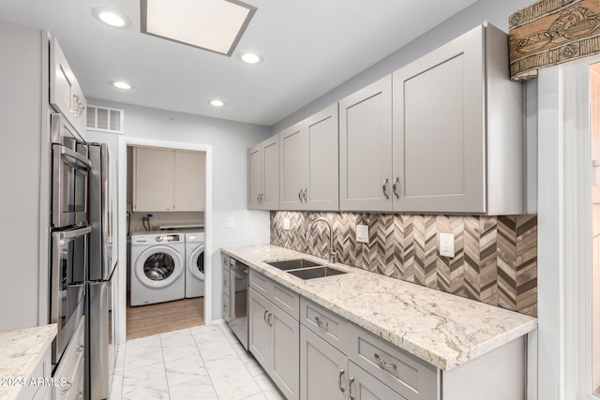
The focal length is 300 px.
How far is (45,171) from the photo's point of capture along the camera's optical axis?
126cm

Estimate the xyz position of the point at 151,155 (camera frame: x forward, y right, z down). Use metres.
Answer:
(4.59, -2.31, -0.68)

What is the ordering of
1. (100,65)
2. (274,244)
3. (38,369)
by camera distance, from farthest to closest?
(274,244) > (100,65) > (38,369)

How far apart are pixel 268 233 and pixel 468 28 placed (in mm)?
2852

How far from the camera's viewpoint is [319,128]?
226 cm

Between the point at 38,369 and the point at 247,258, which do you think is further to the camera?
the point at 247,258

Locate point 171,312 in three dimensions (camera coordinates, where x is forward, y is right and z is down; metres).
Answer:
(3.85, -1.68, 1.47)

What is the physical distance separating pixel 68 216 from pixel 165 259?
3.07m

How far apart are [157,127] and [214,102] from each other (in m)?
0.71

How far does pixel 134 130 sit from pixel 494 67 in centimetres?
306

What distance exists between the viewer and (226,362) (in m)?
2.58

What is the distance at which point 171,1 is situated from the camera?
145cm

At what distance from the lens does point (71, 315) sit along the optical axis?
1.53 meters

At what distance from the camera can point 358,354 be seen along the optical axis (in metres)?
1.34

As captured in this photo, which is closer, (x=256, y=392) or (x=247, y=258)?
(x=256, y=392)

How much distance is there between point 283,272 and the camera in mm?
2176

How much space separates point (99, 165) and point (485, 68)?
216 centimetres

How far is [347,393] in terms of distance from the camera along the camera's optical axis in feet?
4.60

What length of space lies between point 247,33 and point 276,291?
170cm

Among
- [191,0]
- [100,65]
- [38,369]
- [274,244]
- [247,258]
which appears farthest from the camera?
[274,244]

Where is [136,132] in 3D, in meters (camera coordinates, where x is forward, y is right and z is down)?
(3.01, -1.67, -0.69)

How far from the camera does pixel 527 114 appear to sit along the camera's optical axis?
4.38 ft

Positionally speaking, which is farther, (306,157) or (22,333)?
(306,157)
